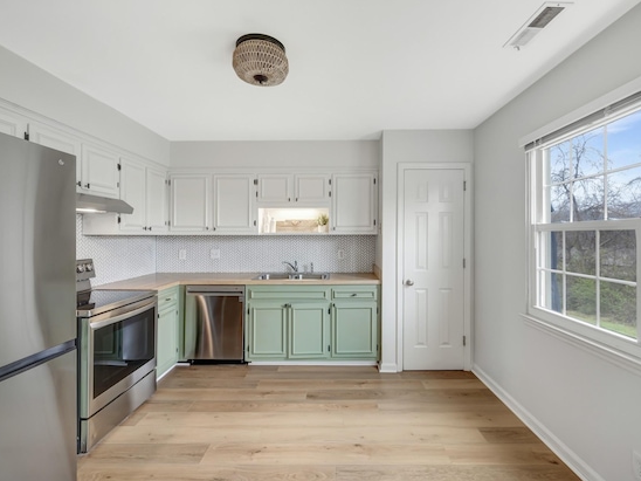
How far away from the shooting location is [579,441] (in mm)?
1757

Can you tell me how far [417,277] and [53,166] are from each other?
2885 mm

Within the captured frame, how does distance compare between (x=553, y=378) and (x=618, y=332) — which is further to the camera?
(x=553, y=378)

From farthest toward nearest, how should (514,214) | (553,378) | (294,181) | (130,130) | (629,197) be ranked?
(294,181), (130,130), (514,214), (553,378), (629,197)

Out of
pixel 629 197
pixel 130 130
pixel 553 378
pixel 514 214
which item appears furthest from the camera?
pixel 130 130

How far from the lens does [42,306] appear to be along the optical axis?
131 centimetres

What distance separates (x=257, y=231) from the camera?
3544mm

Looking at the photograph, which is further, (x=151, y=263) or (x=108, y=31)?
(x=151, y=263)

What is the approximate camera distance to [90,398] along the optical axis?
6.67 feet

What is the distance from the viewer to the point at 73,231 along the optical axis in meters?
1.46

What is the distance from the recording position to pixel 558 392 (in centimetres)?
193

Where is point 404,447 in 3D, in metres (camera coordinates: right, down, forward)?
(0.56, 1.37, 2.00)

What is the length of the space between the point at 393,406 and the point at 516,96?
2657 mm

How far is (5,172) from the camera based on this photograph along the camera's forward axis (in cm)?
119

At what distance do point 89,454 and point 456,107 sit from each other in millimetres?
3701

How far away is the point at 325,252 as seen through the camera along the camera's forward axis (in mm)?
3773

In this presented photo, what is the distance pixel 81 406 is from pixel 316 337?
1953 mm

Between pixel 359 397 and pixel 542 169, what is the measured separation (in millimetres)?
2304

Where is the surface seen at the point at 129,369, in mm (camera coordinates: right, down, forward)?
(-1487, 1004, 2411)

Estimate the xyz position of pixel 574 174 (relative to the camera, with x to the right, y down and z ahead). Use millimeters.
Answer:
(1600, -410, 1902)

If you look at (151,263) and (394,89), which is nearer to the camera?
(394,89)

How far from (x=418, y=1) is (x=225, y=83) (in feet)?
4.55

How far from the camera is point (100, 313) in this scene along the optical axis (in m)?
2.10
